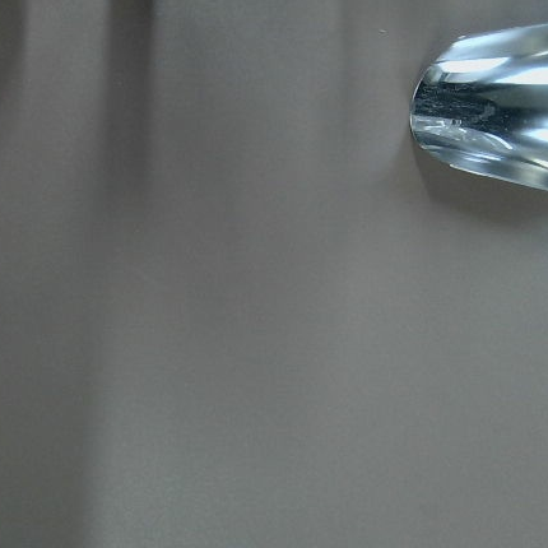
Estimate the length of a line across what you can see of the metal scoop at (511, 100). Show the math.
Physical span ≈ 8.0 cm
Edge pixels: (511, 28), (511, 181)
Span in pixels = 181 − 28 = 153 px
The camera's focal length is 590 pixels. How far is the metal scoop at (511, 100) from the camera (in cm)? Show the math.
Distance = focal length × physical span ÷ span in pixels = 590 × 8.0 ÷ 153 = 30.8 cm
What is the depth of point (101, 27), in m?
0.319
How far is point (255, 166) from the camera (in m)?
0.318
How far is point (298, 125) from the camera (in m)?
0.321
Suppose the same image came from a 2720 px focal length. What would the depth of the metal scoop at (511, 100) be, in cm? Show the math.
Distance = focal length × physical span ÷ span in pixels = 2720 × 8.0 ÷ 153 = 142.2 cm
